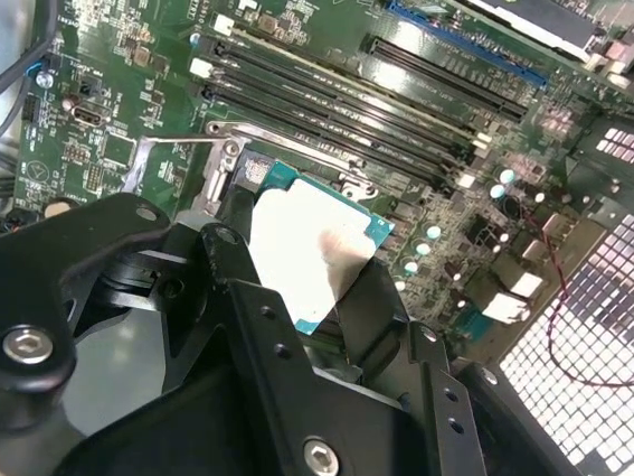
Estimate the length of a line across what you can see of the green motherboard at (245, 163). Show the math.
Physical size ≈ 31.0 cm
Edges: (19, 163), (566, 163)
Size in pixels = 566 − 19 = 547 px
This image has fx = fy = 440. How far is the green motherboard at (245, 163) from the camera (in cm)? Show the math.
Depth = focal length × physical size ÷ size in pixels = 440 × 31.0 ÷ 547 = 24.9 cm
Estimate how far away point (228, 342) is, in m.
0.085
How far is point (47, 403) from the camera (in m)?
0.060
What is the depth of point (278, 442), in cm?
6.1
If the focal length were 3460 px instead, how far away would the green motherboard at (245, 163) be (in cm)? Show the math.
Depth = focal length × physical size ÷ size in pixels = 3460 × 31.0 ÷ 547 = 196.1 cm
